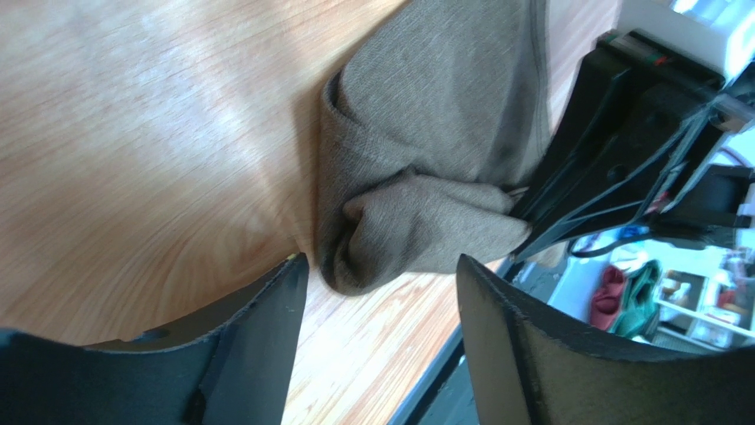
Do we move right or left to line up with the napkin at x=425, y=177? Right.
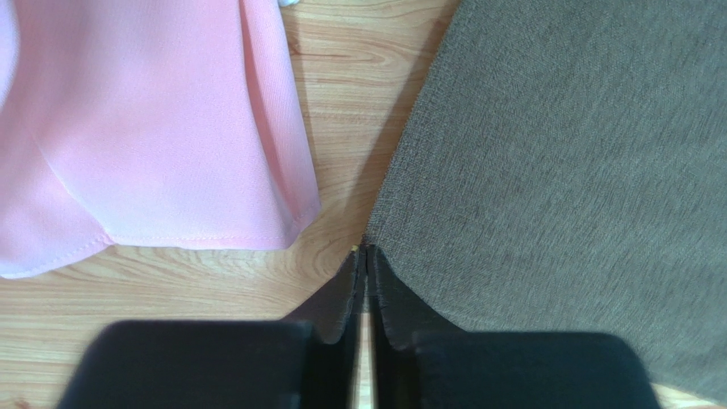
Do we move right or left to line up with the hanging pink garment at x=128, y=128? Left.
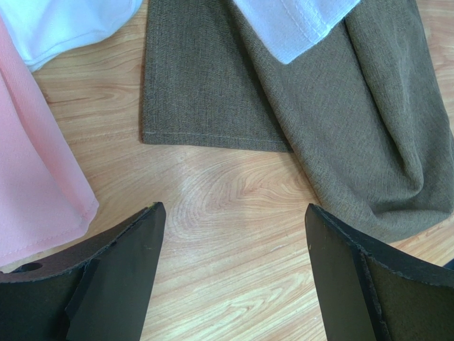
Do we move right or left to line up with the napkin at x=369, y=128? Right.
